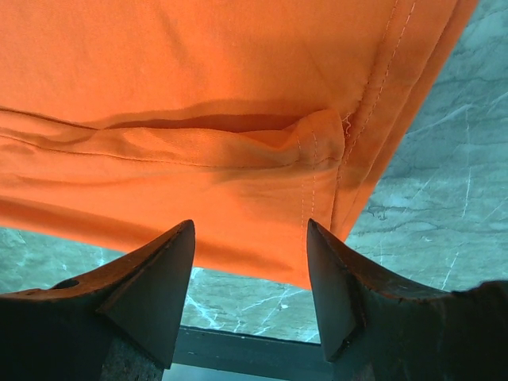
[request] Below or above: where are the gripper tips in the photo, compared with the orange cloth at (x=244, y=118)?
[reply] Below
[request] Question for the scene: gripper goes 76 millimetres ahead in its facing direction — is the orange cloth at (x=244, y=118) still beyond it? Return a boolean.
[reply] False
